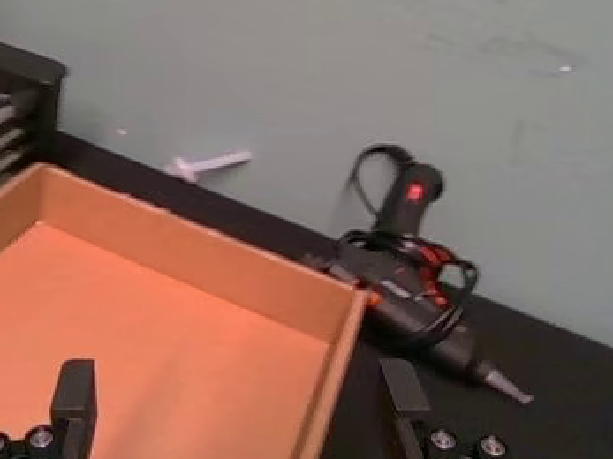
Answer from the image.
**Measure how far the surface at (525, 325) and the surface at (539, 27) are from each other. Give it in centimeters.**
18.2 cm

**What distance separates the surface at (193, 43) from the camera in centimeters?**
45.5 cm

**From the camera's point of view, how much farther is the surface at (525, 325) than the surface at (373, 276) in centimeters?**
6.6 cm

